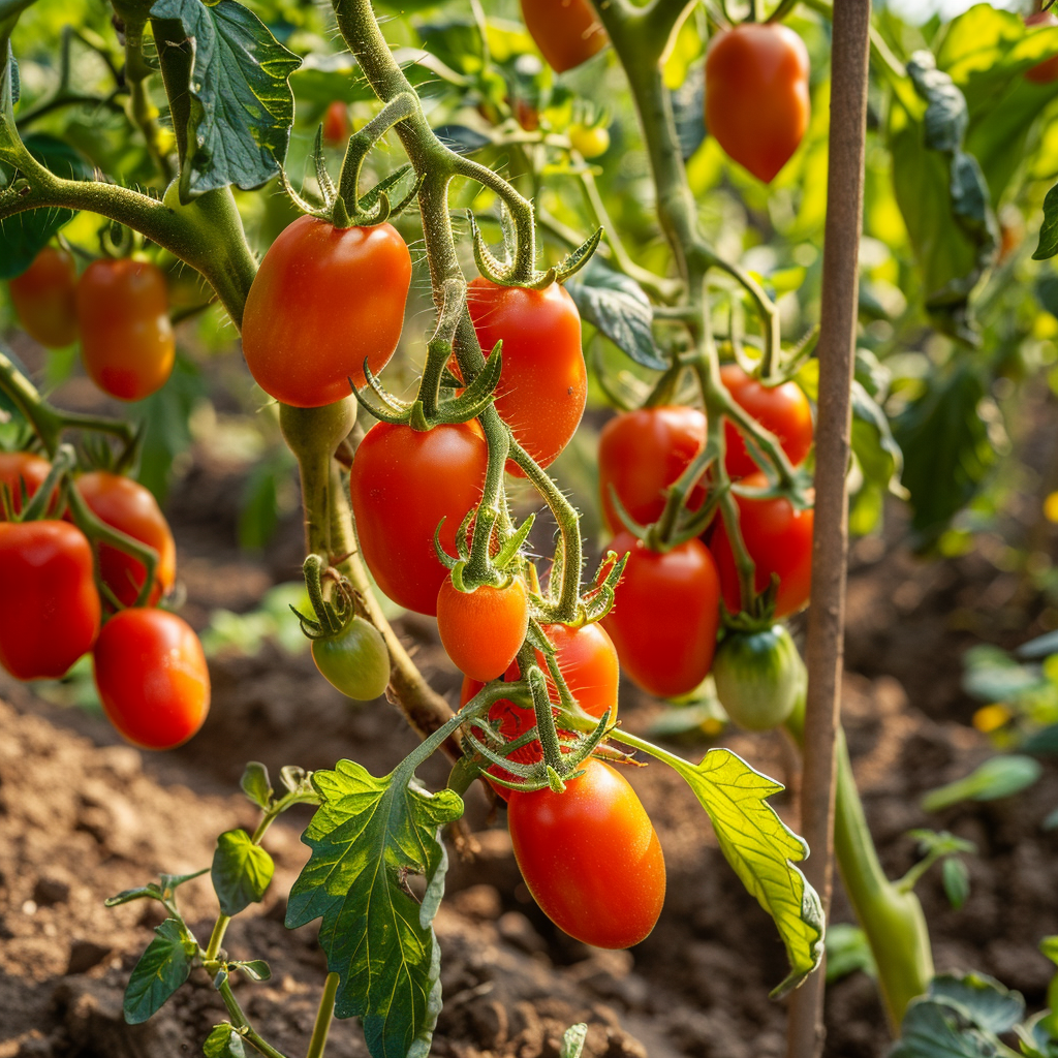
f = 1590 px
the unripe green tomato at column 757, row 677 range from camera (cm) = 60.6
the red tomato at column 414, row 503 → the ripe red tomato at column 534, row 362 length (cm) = 5.5
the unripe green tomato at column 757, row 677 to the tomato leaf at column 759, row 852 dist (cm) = 12.9
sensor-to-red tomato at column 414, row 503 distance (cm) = 43.7
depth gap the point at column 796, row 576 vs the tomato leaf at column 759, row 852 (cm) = 14.0
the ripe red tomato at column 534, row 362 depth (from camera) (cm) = 45.2
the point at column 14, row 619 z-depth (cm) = 58.9
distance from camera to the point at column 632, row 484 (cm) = 62.6
